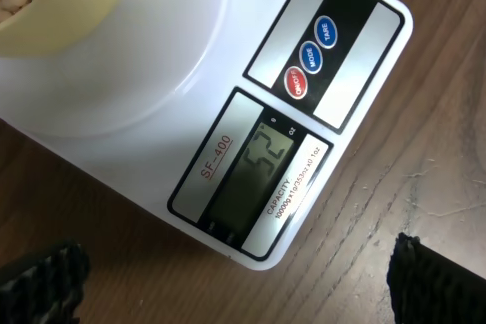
### Side offset from my fingertips to the pale yellow bowl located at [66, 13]?
6.2 centimeters left

### Give me the depth of the pale yellow bowl.
11.6 centimeters

### For the hand to aim right at the pale yellow bowl, up or down according to its camera?
up

